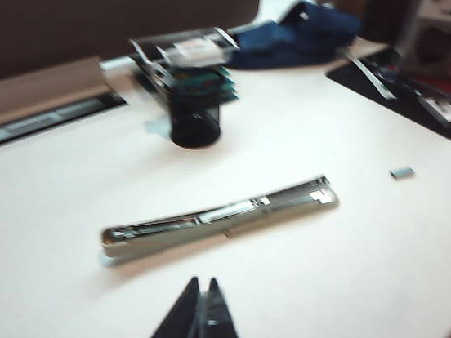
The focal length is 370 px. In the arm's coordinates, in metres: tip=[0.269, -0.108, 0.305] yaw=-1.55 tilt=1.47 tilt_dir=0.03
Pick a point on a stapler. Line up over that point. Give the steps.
Stapler: pixel (216, 218)
Spot straight below the gripper: below the picture
Gap right in the picture: about -0.028 m
Gap up in the picture: about 0.245 m
Picture right, in the arm's axes = (cos(yaw), sin(yaw)) = (cos(-1.55), sin(-1.55)) = (0.021, -1.000)
Picture up, in the arm's axes = (-sin(yaw), cos(yaw)) = (1.000, 0.021)
Move = gap right * picture right + gap up * picture up = -0.028 * (0.021, -1.000) + 0.245 * (1.000, 0.021) = (0.244, 0.033) m
Target = tip + move = (0.269, -0.108) + (0.244, 0.033) = (0.513, -0.075) m
Distance to move = sqrt(0.244^2 + 0.033^2) = 0.246 m
Lined up before the move (within 0.02 m)? 0.246 >= 0.02, so no
